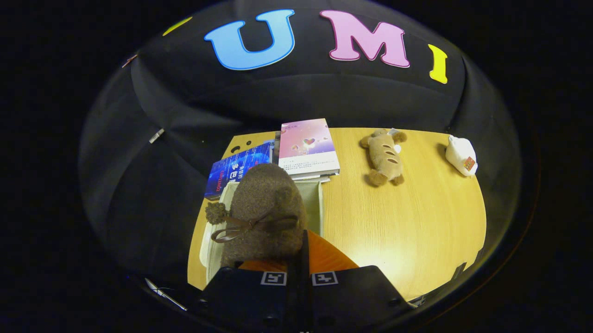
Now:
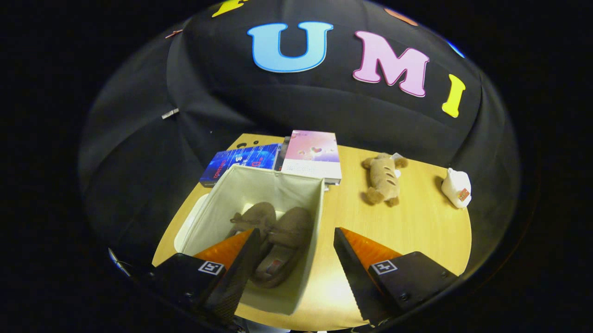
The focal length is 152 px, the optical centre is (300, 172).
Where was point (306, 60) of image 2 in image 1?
[275, 51]
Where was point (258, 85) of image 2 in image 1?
[233, 86]
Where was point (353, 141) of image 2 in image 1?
[346, 121]
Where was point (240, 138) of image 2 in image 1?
[233, 142]
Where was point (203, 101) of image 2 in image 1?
[185, 115]
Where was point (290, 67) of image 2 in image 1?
[261, 62]
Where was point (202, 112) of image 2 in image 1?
[188, 124]
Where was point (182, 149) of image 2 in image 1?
[180, 164]
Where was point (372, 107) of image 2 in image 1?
[357, 84]
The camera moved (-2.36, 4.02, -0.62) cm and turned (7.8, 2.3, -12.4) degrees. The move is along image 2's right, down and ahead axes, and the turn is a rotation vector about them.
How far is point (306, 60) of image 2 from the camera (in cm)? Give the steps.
Match in image 1: (275, 51)
Lens distortion: too large to triangulate
Estimated depth ≈ 41.9 cm
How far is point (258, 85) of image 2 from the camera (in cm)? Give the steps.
Match in image 1: (233, 86)
Lens distortion: too large to triangulate
Estimated depth ≈ 52.4 cm
